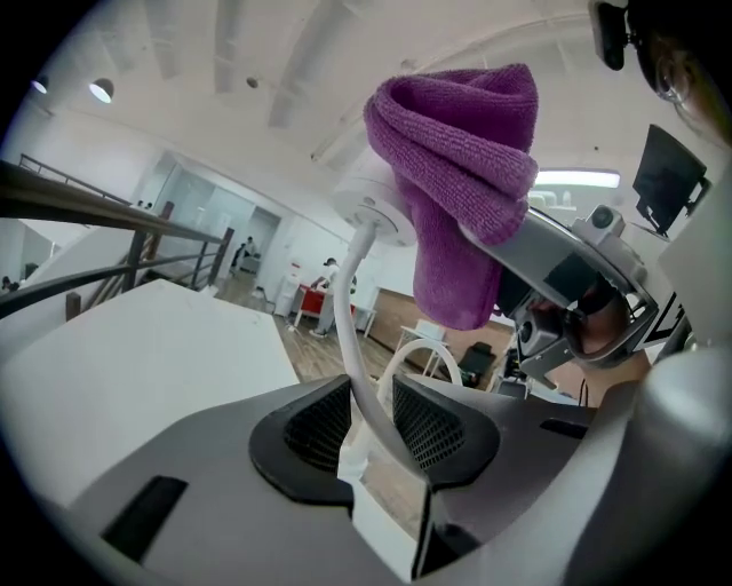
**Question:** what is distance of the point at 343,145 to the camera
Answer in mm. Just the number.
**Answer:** 2778

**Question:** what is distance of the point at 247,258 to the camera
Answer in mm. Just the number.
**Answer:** 5444

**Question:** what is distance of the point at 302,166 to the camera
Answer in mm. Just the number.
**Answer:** 3491

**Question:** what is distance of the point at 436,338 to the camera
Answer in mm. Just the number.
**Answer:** 3302

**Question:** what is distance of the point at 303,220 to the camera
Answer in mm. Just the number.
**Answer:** 3916

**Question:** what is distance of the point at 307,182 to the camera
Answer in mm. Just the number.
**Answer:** 3679

